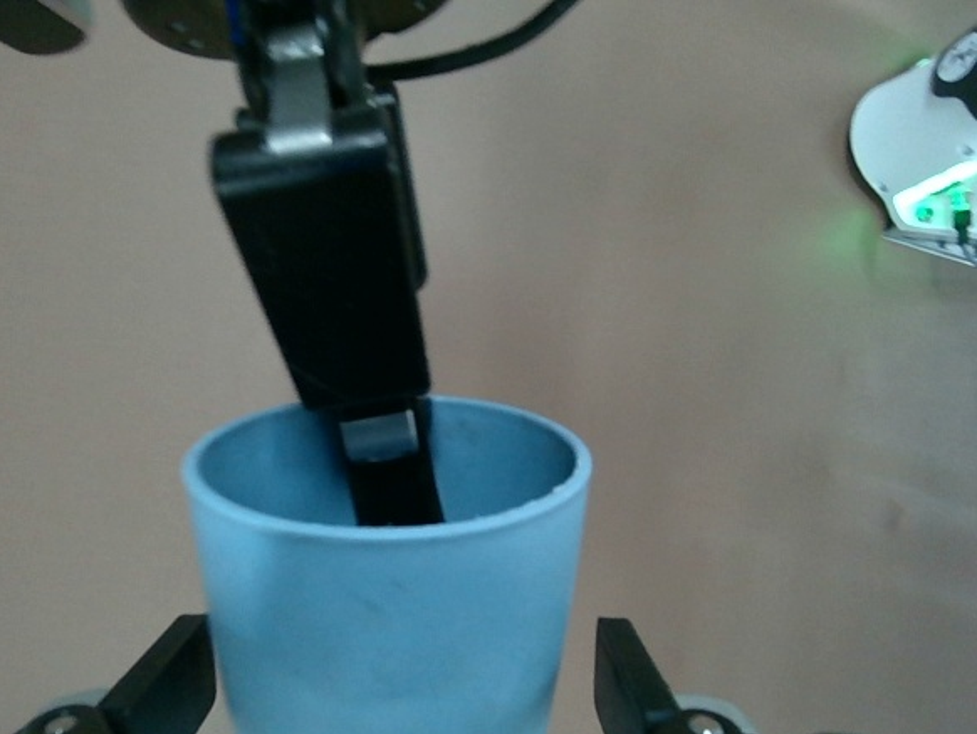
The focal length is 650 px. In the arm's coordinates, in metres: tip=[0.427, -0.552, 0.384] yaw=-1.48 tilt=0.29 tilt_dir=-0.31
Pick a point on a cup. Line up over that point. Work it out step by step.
Cup: pixel (391, 639)
Spot straight below the gripper: (404, 656)
Gap right in the picture ~ -0.005 m
Gap up in the picture ~ 0.011 m
Picture right, in the arm's axes = (cos(yaw), sin(yaw)) = (cos(-1.48), sin(-1.48)) = (0.091, -0.996)
Picture up, in the arm's axes = (-sin(yaw), cos(yaw)) = (0.996, 0.091)
Move = gap right * picture right + gap up * picture up = -0.005 * (0.091, -0.996) + 0.011 * (0.996, 0.091) = (0.011, 0.006) m
Goal = tip + move = (0.427, -0.552) + (0.011, 0.006) = (0.438, -0.546) m
Length of the move = sqrt(0.011**2 + 0.006**2) = 0.013 m
Lined up to begin with (within 0.02 m)? 0.013 < 0.02, so yes
